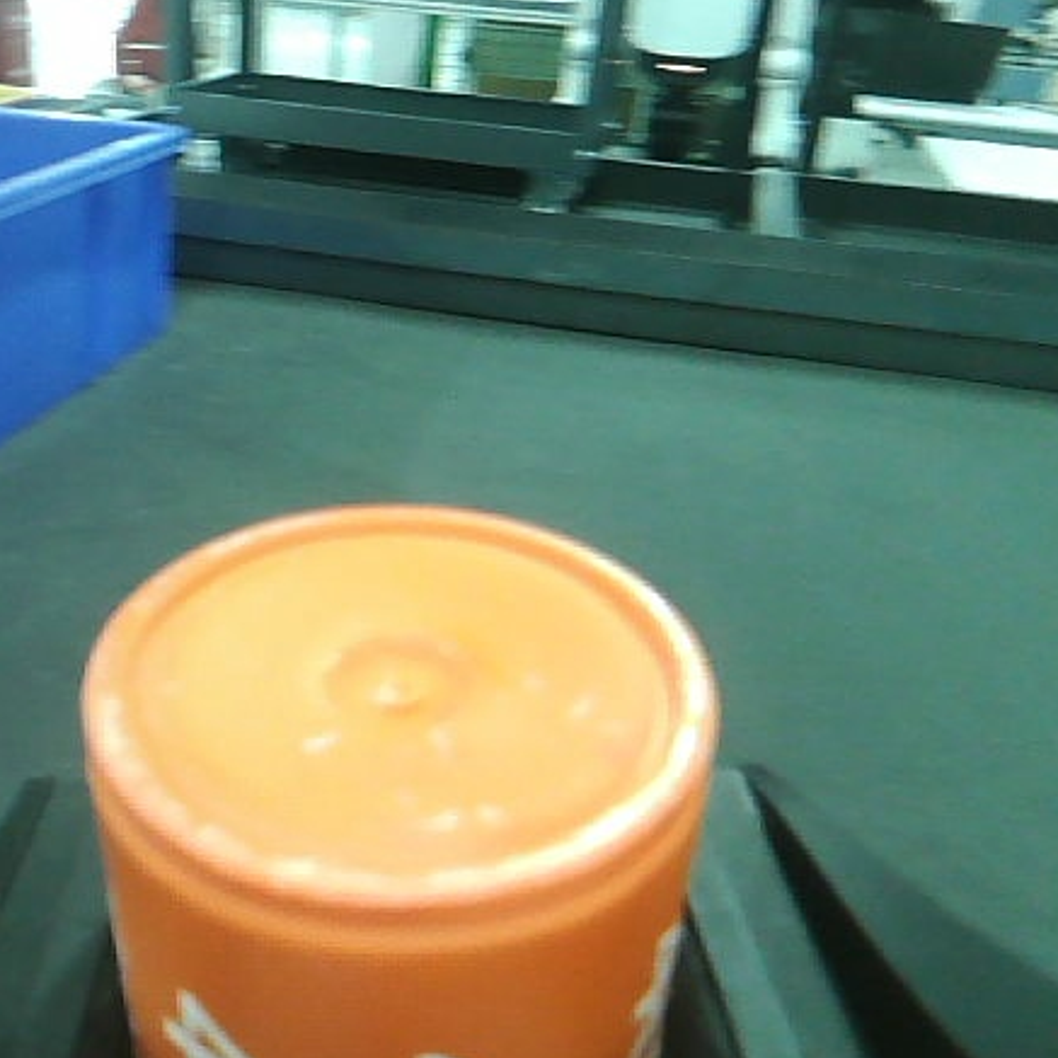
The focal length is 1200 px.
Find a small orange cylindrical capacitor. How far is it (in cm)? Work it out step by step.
Position in the image: (403, 785)
Edges: (100, 825), (700, 825)
Span in pixels = 700 - 100 = 600 px
Physical span ~ 4.2 cm
Distance = focal length * physical span / span in pixels = 1200 * 4.2 / 600 = 8.4 cm
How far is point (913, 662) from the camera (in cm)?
65.2
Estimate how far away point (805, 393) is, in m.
1.011
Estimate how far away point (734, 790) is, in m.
0.107
